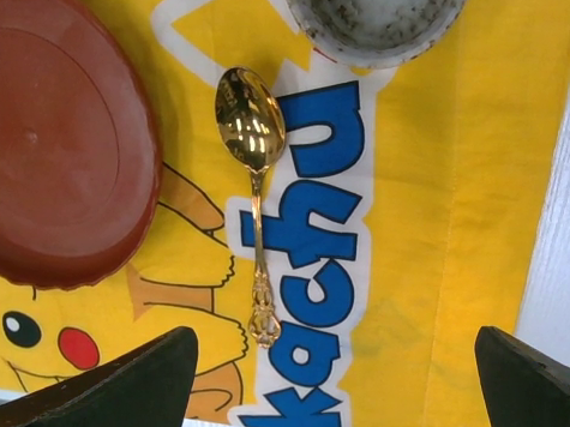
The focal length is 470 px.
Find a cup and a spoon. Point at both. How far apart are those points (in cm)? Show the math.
Cup: at (377, 7), depth ≈ 20.5 cm
Spoon: at (255, 193), depth ≈ 25.3 cm
Difference across the image ≈ 9.7 cm
Depth difference = 25.3 - 20.5 = 4.8 cm
Straight-line distance = √(difference across the image² + depth difference²) = √(9.7² + 4.8²) = 10.8 cm
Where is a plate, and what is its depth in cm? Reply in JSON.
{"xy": [47, 133], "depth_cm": 25.6}
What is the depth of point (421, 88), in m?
0.219
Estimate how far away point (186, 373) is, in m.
0.140
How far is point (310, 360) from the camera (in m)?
0.297
